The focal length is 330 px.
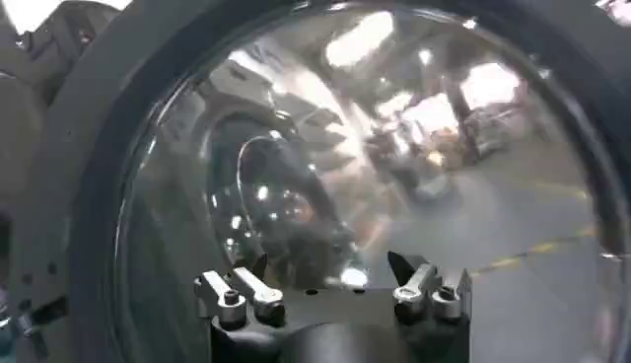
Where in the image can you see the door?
(375, 149)

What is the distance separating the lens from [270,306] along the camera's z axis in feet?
0.453
